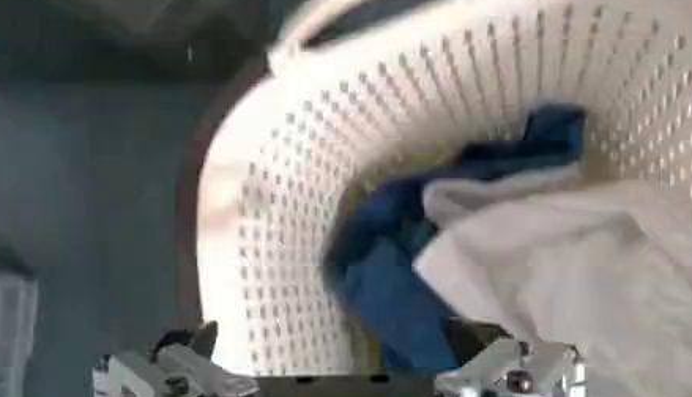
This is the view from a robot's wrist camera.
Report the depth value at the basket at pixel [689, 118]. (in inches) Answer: Roughly 9.4 inches
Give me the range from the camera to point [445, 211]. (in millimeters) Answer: Roughly 320 millimeters
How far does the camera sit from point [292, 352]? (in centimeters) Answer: Roughly 30.4 centimeters
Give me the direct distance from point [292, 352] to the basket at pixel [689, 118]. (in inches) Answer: Roughly 9.1 inches
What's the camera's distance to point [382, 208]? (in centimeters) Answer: Roughly 33.3 centimeters
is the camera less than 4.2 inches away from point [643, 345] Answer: No
